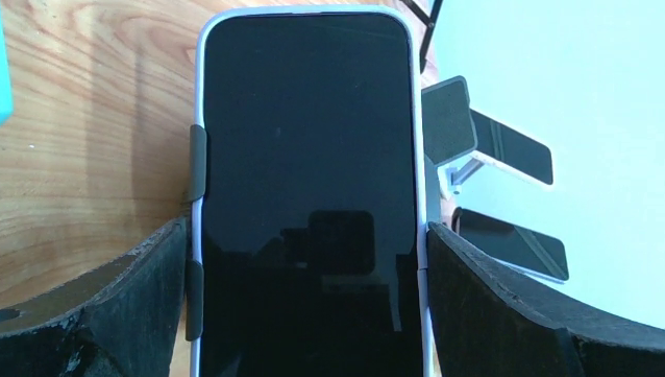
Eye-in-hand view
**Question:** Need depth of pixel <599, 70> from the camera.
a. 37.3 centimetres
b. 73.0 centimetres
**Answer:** b. 73.0 centimetres

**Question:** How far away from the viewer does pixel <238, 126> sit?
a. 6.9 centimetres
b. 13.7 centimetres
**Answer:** b. 13.7 centimetres

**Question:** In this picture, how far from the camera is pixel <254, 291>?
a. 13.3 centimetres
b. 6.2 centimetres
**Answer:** a. 13.3 centimetres

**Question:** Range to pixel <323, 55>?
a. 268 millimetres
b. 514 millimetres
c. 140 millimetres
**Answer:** c. 140 millimetres

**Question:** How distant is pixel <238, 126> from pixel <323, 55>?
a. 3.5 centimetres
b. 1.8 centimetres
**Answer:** a. 3.5 centimetres

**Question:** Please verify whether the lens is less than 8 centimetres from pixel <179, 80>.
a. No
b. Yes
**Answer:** a. No

